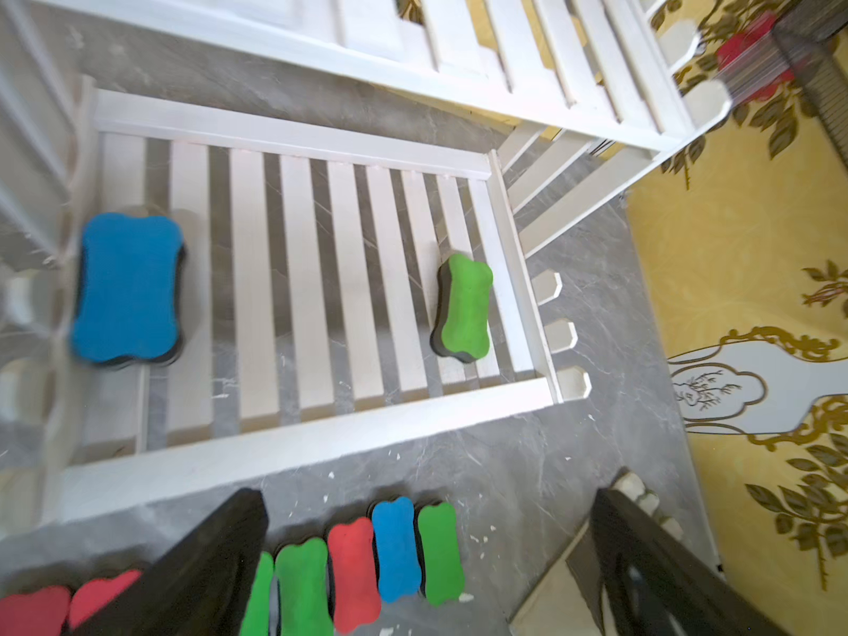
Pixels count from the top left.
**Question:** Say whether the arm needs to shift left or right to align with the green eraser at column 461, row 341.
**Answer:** right

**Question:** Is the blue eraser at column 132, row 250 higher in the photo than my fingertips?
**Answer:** yes

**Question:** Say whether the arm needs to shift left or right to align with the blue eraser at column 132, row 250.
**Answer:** left

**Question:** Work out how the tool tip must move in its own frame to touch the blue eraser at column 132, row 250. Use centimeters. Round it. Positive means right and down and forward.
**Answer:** [-14, -3, 11]

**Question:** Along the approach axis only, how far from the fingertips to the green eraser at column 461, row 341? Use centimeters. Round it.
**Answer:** 14

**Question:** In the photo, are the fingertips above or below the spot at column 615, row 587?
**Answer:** above

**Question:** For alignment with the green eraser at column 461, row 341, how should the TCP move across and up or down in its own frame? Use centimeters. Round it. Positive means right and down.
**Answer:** [3, 4]

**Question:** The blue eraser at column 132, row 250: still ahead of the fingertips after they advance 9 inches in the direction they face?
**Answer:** no

